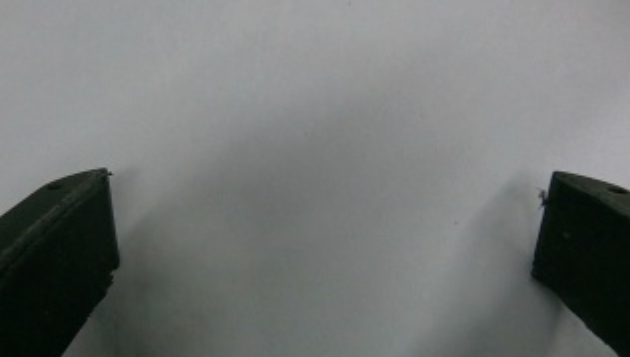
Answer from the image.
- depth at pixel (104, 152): 5.1 in
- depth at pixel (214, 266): 4.8 in
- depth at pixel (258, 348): 4.5 in
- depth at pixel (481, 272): 5.0 in
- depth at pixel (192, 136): 5.3 in
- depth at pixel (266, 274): 4.8 in
